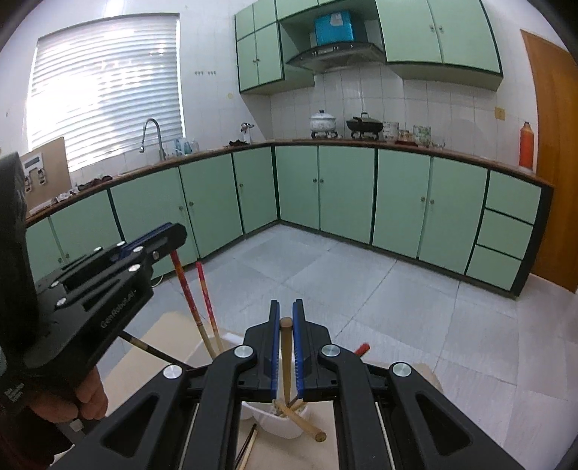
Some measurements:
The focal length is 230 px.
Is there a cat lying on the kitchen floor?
No, there isn't a cat.
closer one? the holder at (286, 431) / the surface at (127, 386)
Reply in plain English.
Between the holder at (286, 431) and the surface at (127, 386), the one more in the foreground is the holder at (286, 431).
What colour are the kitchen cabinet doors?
The cabinet doors are a soft, pale green.
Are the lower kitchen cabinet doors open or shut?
Shut
